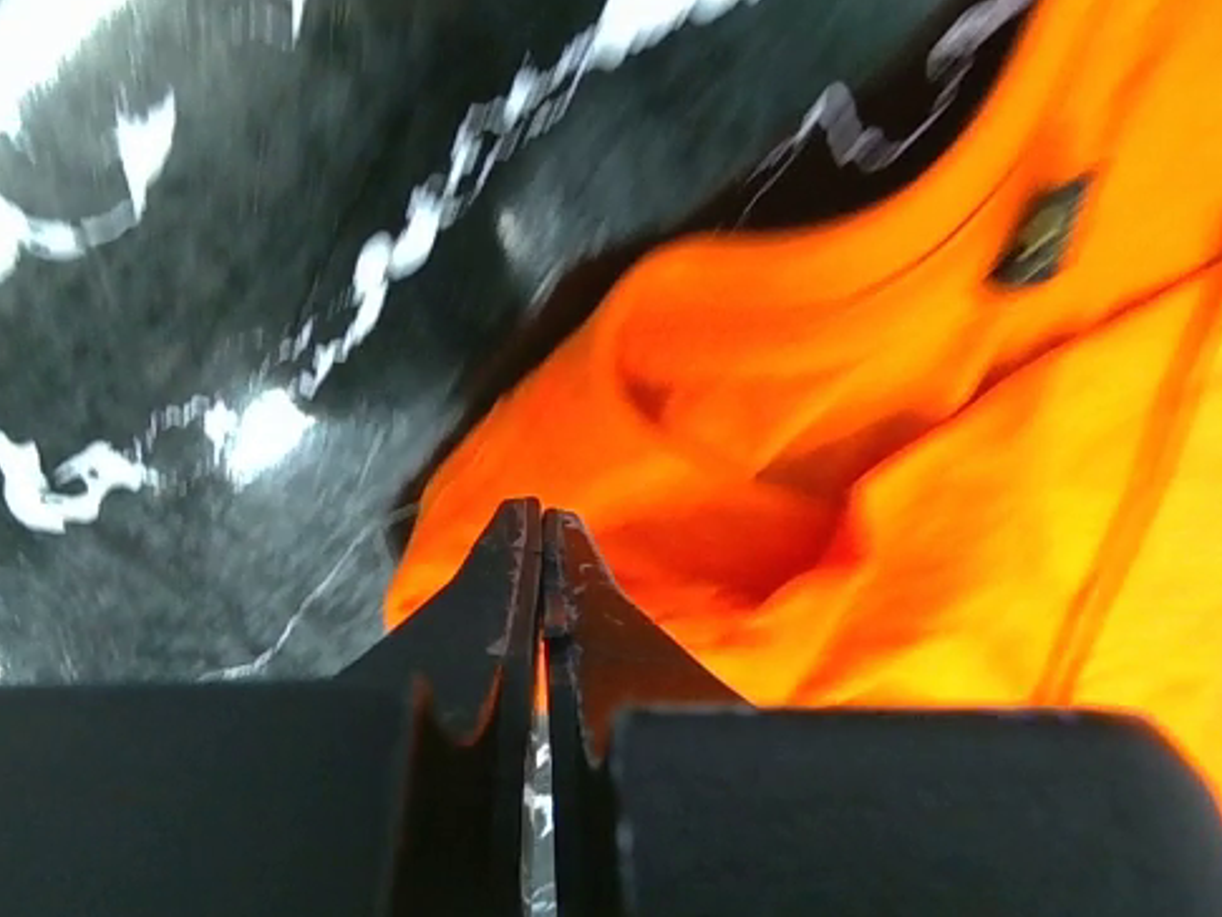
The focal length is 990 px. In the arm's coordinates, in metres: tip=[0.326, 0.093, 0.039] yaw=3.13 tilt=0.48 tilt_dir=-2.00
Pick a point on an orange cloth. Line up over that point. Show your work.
Orange cloth: pixel (883, 477)
Where the gripper would land: (519, 470)
Error right in the picture ~ 0.069 m
Error up in the picture ~ -0.008 m
Picture right, in the arm's axes = (cos(yaw), sin(yaw)) = (cos(3.13), sin(3.13)) = (-1.000, 0.012)
Picture up, in the arm's axes = (-sin(yaw), cos(yaw)) = (-0.012, -1.000)
Move = error right * picture right + error up * picture up = 0.069 * (-1.000, 0.012) + (-0.008) * (-0.012, -1.000) = (-0.069, 0.009) m
Target = tip + move = (0.326, 0.093) + (-0.069, 0.009) = (0.257, 0.102) m
Distance to move = sqrt((-0.069)**2 + 0.009**2) = 0.070 m
Lined up before moving (within 0.02 m)? 0.070 >= 0.02, so no
